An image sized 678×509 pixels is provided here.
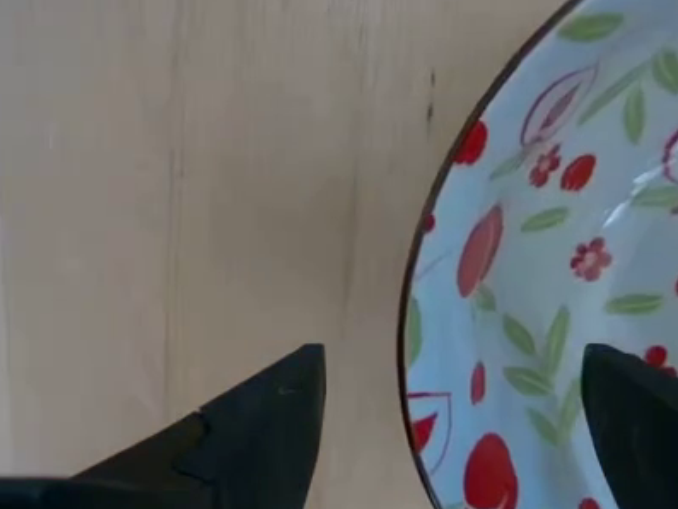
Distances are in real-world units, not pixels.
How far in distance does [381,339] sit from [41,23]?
0.111 meters

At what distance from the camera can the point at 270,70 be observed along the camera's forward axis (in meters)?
0.130

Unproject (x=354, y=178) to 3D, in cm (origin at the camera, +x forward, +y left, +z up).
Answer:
(13.1, -0.4, 1.8)

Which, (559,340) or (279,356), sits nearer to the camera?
(559,340)

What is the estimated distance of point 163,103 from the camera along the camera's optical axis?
13.6 cm

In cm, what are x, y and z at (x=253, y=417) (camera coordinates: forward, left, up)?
(7.5, 1.1, -2.2)

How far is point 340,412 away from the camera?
14.6 cm

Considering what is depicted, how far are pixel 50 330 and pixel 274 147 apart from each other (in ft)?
0.268

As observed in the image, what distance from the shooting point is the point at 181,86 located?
0.442ft

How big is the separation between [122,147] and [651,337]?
13.6 centimetres

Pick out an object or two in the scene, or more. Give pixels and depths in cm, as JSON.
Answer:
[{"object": "red-floral bowl", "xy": [670, 250], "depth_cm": 12.0}]

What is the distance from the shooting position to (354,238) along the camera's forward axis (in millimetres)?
135

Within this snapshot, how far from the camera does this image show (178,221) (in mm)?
142

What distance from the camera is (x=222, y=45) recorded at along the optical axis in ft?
0.428

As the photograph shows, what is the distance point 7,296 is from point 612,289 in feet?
0.515

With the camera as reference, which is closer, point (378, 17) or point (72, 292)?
point (378, 17)

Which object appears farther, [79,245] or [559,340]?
[79,245]

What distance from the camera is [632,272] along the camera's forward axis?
122mm
